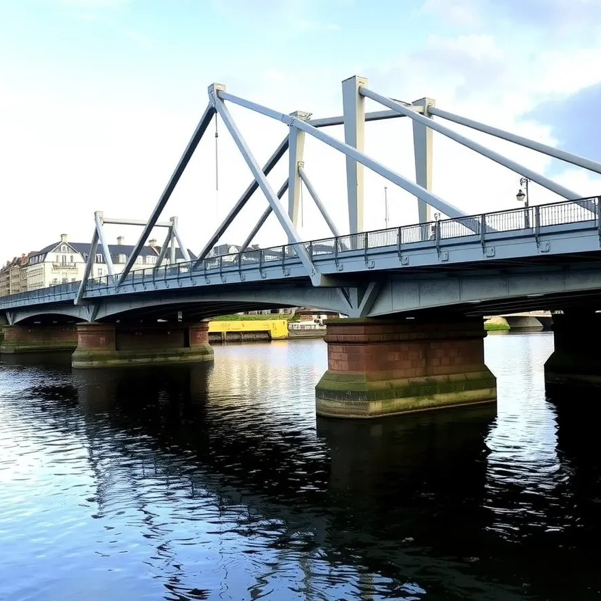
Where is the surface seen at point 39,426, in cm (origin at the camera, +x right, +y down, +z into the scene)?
(-1197, 581, 3048)

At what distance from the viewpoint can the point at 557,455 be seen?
22.2m

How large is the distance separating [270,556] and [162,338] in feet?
187

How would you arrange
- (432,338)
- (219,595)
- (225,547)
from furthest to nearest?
1. (432,338)
2. (225,547)
3. (219,595)

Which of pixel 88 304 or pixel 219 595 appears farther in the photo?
pixel 88 304

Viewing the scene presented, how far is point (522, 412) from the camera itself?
31152 mm

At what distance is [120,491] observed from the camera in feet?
62.2

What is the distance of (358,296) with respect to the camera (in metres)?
30.5

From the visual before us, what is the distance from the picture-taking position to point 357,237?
98.0ft

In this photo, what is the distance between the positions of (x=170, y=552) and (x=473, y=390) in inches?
888

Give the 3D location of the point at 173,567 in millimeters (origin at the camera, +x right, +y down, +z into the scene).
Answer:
(-2482, 5211, 12972)

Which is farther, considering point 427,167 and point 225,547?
point 427,167

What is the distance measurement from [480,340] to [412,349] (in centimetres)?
485

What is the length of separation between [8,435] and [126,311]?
32016 millimetres

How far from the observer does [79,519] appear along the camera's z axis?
1626cm

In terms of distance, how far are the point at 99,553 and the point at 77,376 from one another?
44.1 meters

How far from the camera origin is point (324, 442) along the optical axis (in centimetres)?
2498

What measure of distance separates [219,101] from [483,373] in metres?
25.5

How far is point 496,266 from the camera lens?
23.8 meters

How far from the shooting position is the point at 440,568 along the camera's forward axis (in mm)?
12620

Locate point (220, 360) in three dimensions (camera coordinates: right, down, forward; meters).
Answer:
(-8.61, 6.49, 71.43)

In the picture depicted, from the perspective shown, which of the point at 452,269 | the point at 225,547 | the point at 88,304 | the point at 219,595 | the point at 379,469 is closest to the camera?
the point at 219,595

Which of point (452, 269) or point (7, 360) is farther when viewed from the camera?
point (7, 360)
